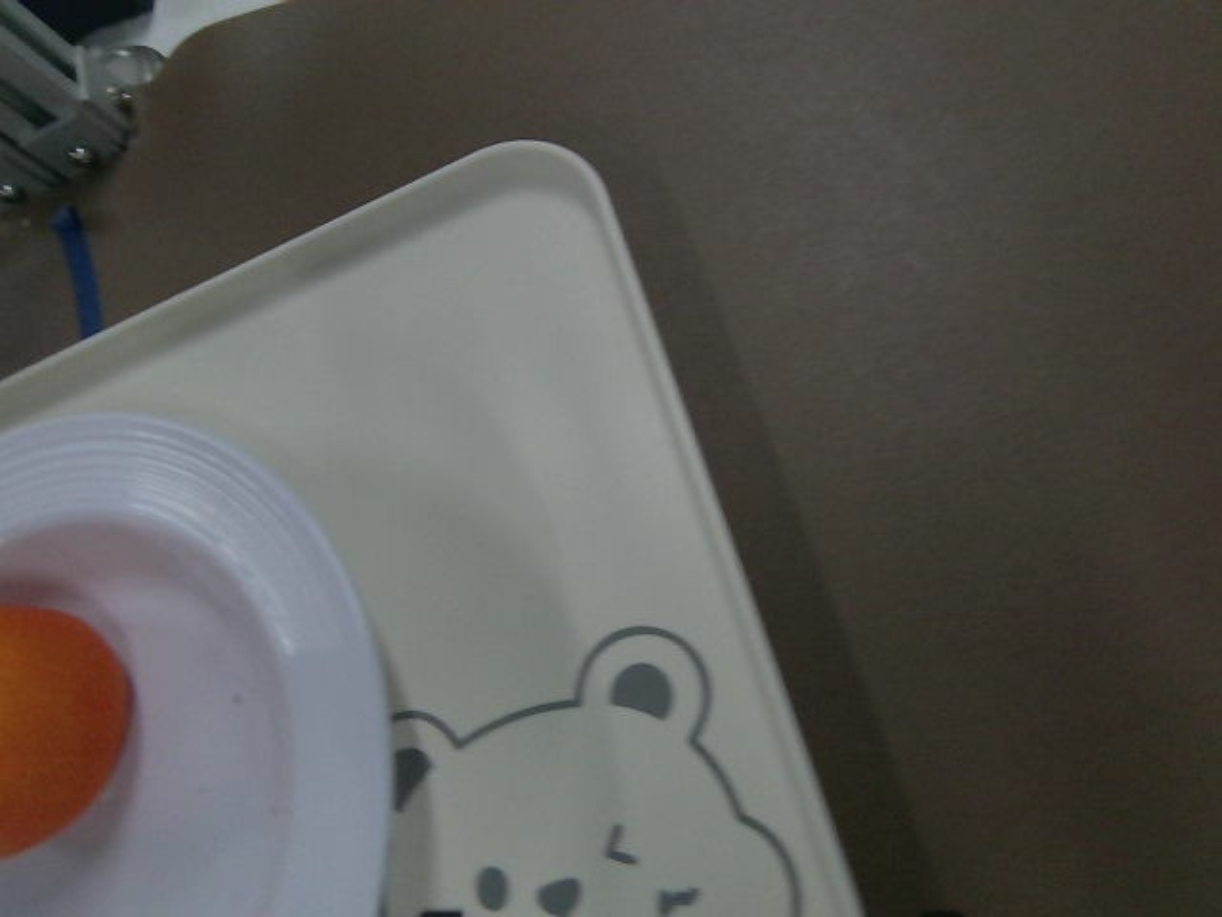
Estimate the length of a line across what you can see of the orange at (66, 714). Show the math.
True size ~ 6.1 cm
Edge pixels: (66, 616), (66, 826)
Size in pixels = 826 - 616 = 210 px
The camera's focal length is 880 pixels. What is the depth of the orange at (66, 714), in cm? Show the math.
Depth = focal length * true size / size in pixels = 880 * 6.1 / 210 = 25.6 cm
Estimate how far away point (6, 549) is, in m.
0.275
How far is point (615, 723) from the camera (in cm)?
23.2
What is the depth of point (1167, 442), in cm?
21.1
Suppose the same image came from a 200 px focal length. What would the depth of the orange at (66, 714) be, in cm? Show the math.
Depth = focal length * true size / size in pixels = 200 * 6.1 / 210 = 5.8 cm
